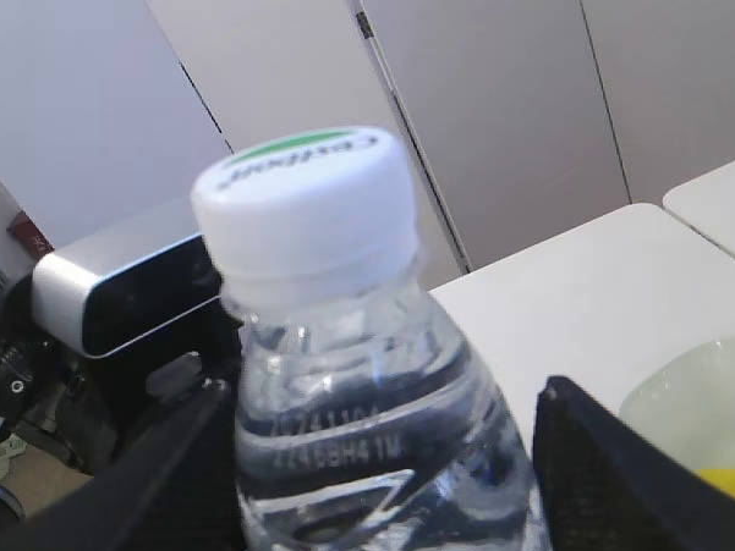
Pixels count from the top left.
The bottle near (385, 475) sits 3 centimetres from the gripper's fingertips.
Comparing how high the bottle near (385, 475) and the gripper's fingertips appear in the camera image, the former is lower.
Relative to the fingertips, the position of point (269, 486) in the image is lower.
